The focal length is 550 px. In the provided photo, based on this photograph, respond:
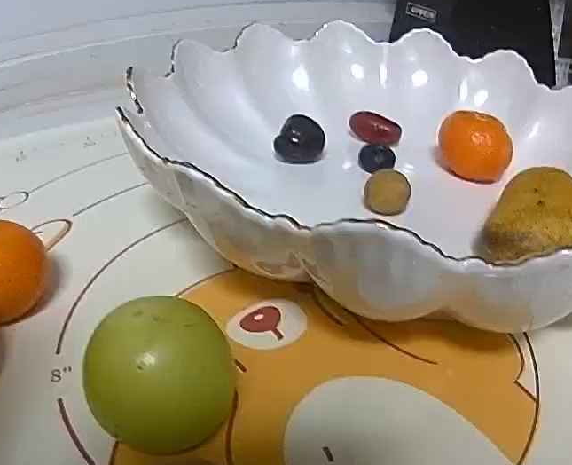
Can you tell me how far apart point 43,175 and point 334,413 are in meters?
0.25

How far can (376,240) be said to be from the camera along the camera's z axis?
0.482 ft

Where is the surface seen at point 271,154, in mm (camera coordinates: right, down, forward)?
(-7, -46, 323)

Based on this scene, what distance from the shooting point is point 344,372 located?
0.644 ft

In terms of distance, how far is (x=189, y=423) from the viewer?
15.1 centimetres

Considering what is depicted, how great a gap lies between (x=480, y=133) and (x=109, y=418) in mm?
251

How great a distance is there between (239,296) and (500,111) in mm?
231

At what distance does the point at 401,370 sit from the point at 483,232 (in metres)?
0.08

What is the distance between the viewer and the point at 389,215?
0.892ft

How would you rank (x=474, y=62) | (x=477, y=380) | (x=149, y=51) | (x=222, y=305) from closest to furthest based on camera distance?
(x=477, y=380) → (x=222, y=305) → (x=474, y=62) → (x=149, y=51)

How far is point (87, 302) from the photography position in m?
0.22

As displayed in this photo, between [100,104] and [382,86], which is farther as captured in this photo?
[100,104]

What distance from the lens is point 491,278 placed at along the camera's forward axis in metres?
0.15

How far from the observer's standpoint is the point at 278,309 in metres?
0.22

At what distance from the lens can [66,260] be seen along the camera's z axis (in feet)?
0.82

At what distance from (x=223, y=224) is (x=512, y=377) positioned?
0.412 ft

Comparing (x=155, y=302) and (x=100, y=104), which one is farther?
(x=100, y=104)

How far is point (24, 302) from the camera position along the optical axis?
20.5cm

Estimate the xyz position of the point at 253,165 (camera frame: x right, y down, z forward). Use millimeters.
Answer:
(-18, -38, 309)

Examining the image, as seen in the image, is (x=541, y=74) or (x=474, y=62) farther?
(x=541, y=74)

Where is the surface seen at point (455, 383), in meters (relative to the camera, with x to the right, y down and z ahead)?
(0.066, 0.054, 0.195)

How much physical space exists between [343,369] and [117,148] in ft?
0.77

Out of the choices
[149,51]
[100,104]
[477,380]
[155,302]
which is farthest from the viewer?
[149,51]
